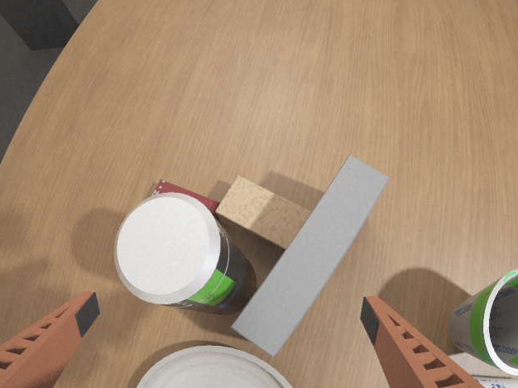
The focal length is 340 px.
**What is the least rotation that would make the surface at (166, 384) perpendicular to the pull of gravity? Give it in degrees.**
22

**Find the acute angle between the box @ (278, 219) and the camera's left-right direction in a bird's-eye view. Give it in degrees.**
30

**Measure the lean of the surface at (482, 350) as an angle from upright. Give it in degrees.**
8

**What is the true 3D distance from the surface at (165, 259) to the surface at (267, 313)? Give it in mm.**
72

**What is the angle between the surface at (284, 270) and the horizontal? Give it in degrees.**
0

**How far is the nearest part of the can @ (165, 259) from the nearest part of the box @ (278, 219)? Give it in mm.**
16

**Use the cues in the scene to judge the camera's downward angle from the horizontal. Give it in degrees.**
67

